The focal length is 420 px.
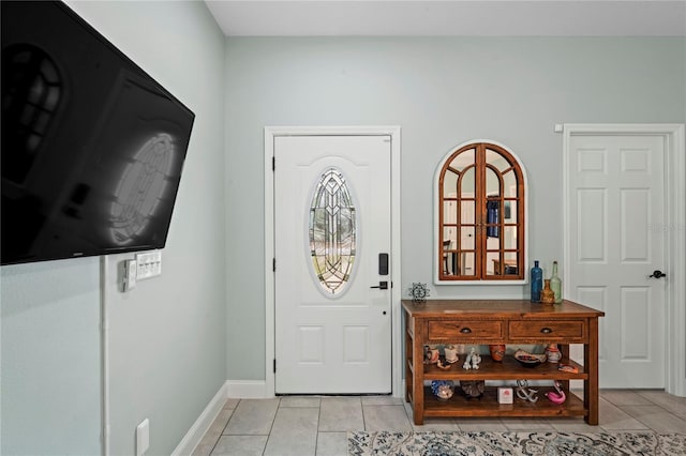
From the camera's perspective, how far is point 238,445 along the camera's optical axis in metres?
2.50

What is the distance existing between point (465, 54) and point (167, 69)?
218 cm

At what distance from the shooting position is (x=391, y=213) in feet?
10.5

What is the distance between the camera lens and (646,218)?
328cm

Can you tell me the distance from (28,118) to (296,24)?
2410mm

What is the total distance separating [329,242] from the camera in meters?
3.22

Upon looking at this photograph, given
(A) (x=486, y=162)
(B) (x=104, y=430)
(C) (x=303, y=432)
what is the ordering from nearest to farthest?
(B) (x=104, y=430), (C) (x=303, y=432), (A) (x=486, y=162)

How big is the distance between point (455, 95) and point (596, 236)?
1547 mm

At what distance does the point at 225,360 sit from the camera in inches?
127

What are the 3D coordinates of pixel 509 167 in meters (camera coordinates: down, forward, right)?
(-0.46, 3.19, 1.26)

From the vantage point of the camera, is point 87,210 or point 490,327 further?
point 490,327

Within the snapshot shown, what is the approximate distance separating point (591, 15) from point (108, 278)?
3.35 m

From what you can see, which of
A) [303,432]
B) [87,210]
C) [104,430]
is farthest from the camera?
[303,432]

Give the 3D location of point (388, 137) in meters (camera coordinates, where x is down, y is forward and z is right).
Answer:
(-0.69, 3.20, 0.34)

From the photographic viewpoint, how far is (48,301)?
1.28 m

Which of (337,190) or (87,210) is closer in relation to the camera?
(87,210)

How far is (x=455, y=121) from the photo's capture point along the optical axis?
3.21 m

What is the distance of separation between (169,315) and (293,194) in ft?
4.46

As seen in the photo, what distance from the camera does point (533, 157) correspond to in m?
3.21

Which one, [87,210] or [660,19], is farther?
[660,19]

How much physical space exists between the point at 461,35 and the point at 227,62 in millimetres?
1781

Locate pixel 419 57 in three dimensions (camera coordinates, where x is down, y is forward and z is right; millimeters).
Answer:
(-1297, 3209, 581)

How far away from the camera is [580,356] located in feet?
10.7
